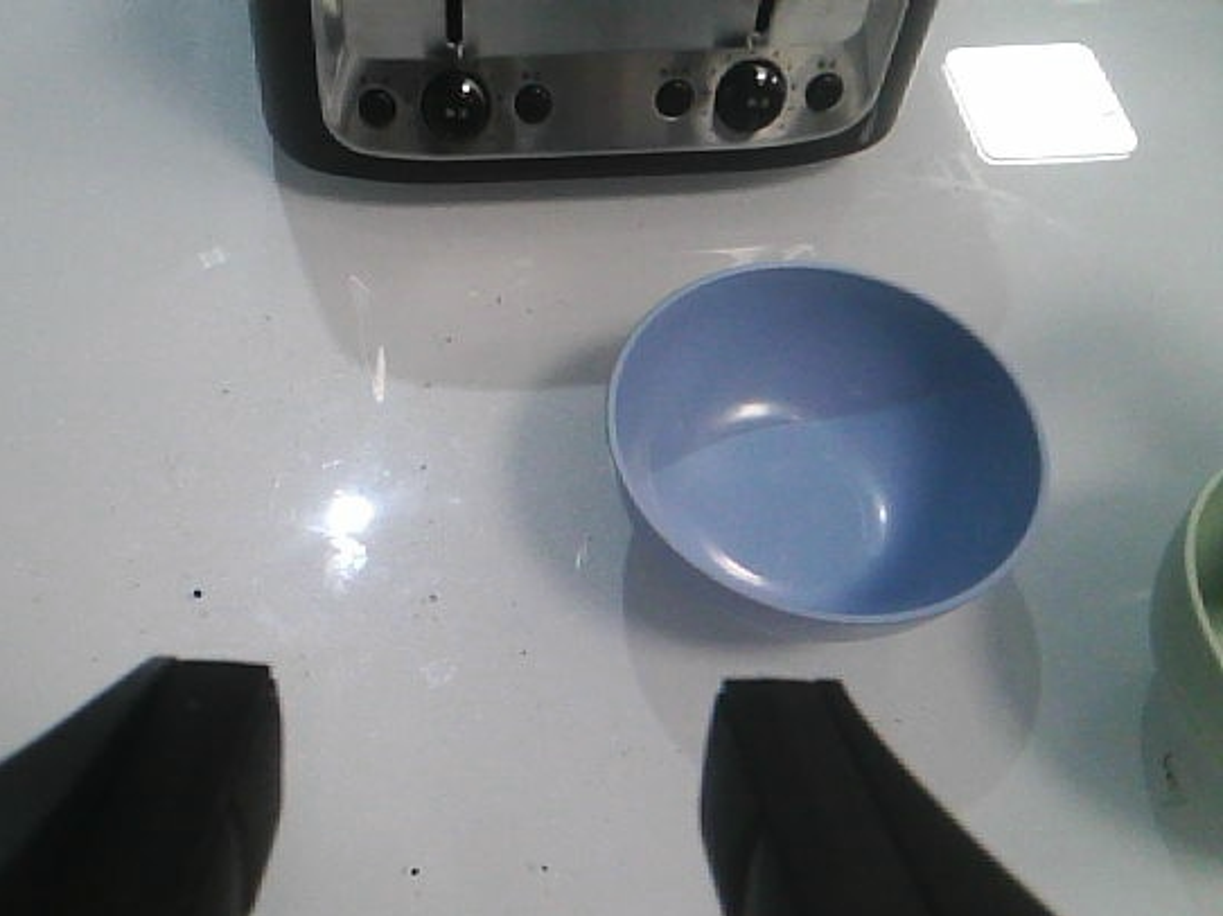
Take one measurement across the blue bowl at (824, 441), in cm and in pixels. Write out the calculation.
Actual size: about 13.3 cm
Opposite edges: (613, 374), (1035, 514)
Size in pixels = sqrt((1035 - 613)^2 + (514 - 374)^2) = 445 px
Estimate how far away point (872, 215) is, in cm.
47.1
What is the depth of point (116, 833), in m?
0.088
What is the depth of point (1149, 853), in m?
0.334
